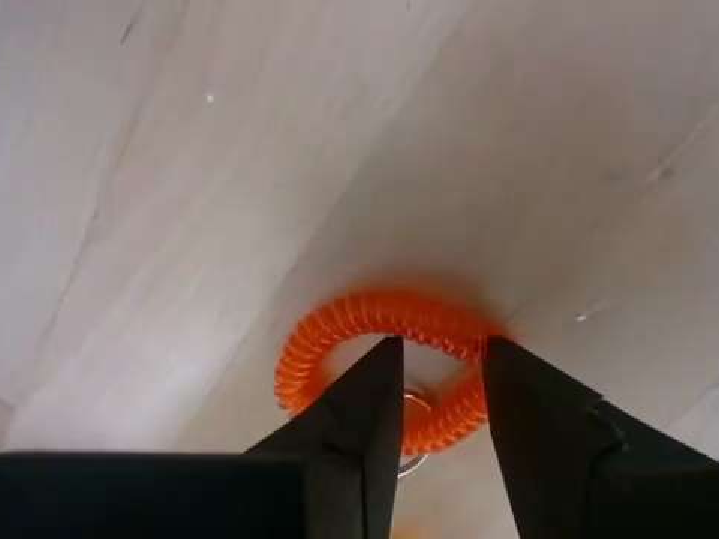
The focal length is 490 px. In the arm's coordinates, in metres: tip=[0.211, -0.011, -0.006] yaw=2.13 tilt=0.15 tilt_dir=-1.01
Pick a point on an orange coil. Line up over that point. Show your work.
Orange coil: pixel (402, 313)
Spot straight below the gripper: (444, 351)
Error right in the image ~ -0.010 m
Error up in the image ~ 0.009 m
Image right, in the arm's axes = (cos(yaw), sin(yaw)) = (cos(2.13), sin(2.13)) = (-0.531, 0.848)
Image up, in the arm's axes = (-sin(yaw), cos(yaw)) = (-0.848, -0.531)
Move = error right * image right + error up * image up = -0.010 * (-0.531, 0.848) + 0.009 * (-0.848, -0.531) = (-0.002, -0.013) m
New position = tip + move = (0.211, -0.011) + (-0.002, -0.013) = (0.209, -0.024) m
Length of the move = sqrt((-0.002)**2 + (-0.013)**2) = 0.013 m
Lined up to begin with (within 0.02 m)? 0.013 < 0.02, so yes
